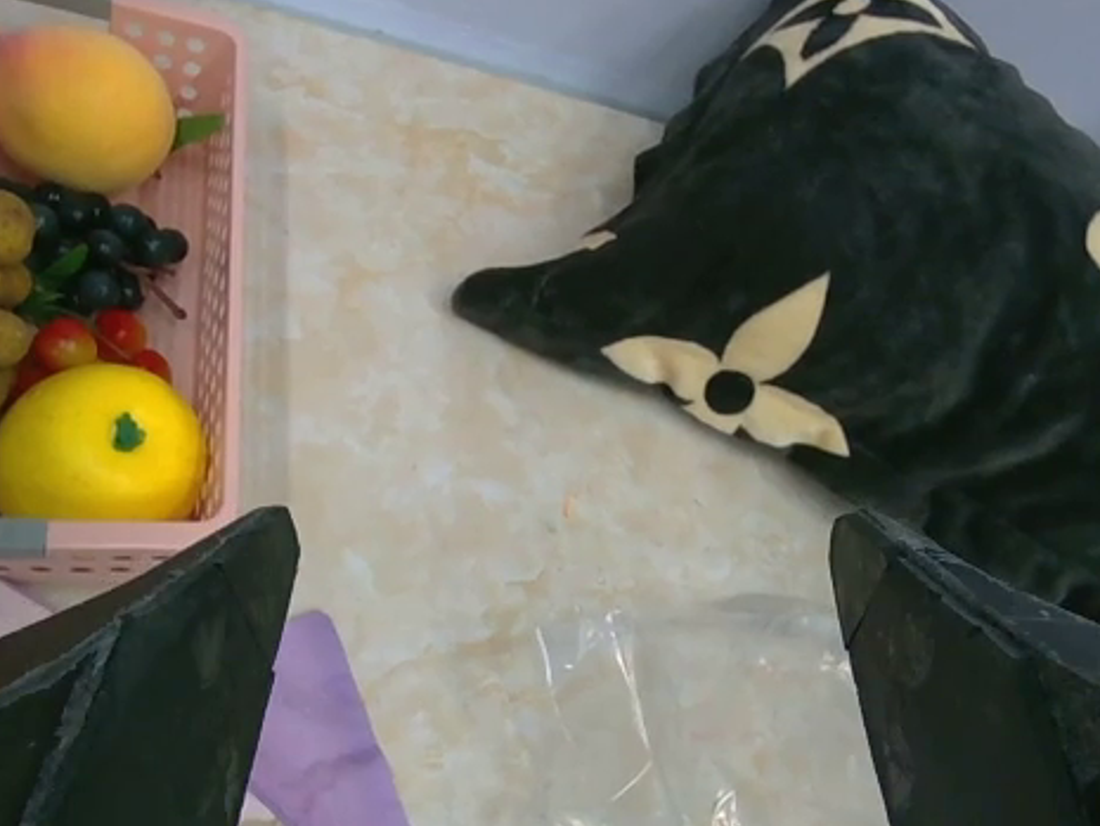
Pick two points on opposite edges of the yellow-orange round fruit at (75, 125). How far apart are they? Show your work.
Actual size ≈ 7.4 cm
Opposite edges: (75, 27), (75, 188)
Size in the image = 188 - 27 = 161 px
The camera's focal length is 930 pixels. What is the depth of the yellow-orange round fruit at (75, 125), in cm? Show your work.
Distance = focal length · actual size / size in the image = 930 · 7.4 / 161 = 42.7 cm
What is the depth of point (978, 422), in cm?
54.2
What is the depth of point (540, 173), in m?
0.657
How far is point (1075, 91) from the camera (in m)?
0.839
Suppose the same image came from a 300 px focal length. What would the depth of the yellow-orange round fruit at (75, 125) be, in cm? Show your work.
Distance = focal length · actual size / size in the image = 300 · 7.4 / 161 = 13.8 cm
